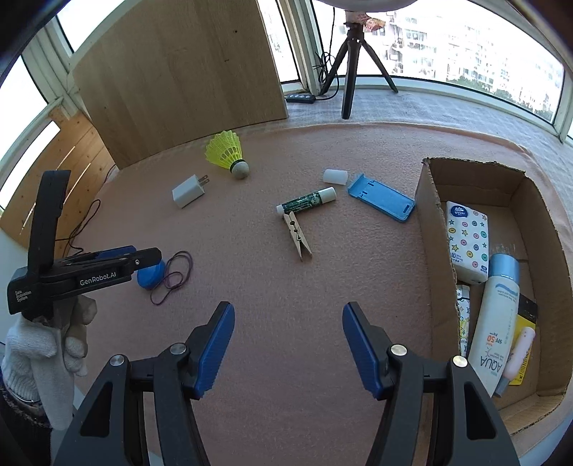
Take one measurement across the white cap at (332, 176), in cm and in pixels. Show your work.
Real size ≈ 3.2 cm
Edges: (322, 175), (348, 178)
Size in pixels = √((348 − 322)² + (178 − 175)²) = 26 px
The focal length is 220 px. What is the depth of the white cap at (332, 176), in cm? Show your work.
Depth = focal length × real size / size in pixels = 220 × 3.2 / 26 = 27.1 cm
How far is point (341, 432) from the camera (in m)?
0.14
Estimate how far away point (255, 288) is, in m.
0.23
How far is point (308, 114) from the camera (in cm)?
37.4
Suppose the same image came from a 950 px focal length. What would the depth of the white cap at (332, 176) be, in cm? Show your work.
Depth = focal length × real size / size in pixels = 950 × 3.2 / 26 = 116.9 cm
